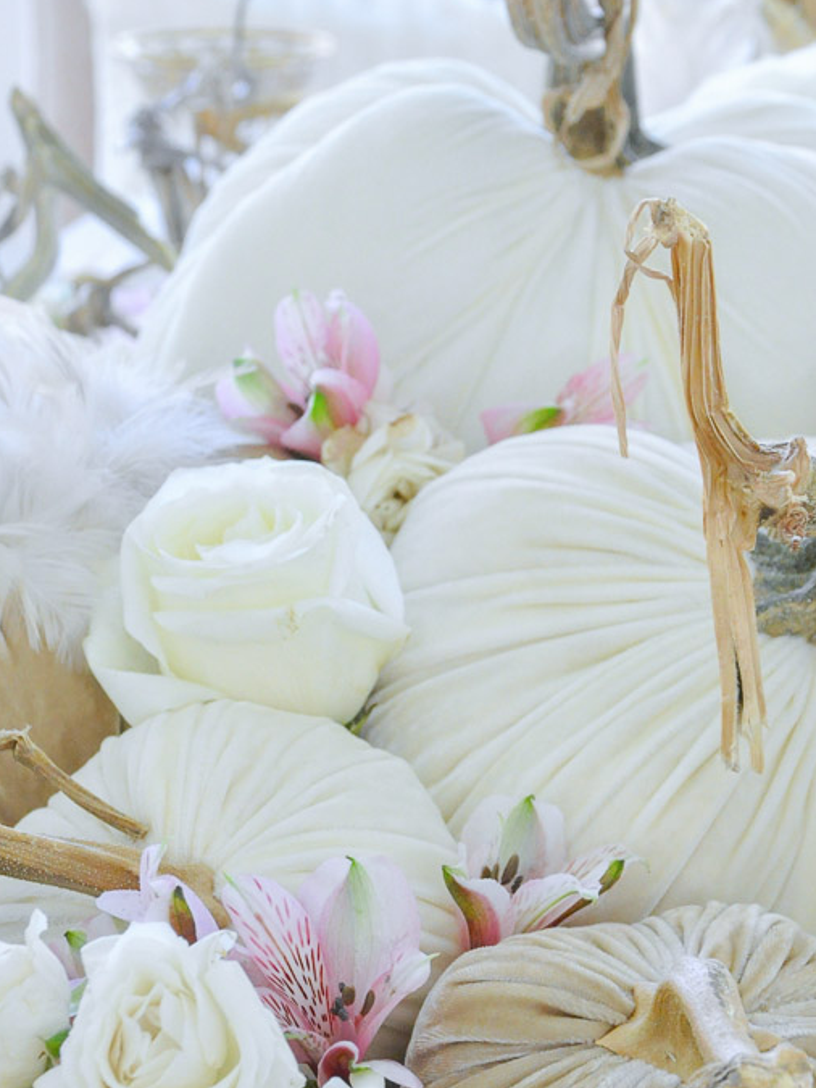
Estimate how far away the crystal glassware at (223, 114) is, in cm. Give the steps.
Edges: (325, 42), (166, 241)
Real size ≈ 16.5 cm
Size in the image = sqrt((325 - 166)^2 + (241 - 42)^2) = 255 px
Focal length ≈ 1710 px
Depth = focal length * real size / size in the image = 1710 * 16.5 / 255 = 110.6 cm
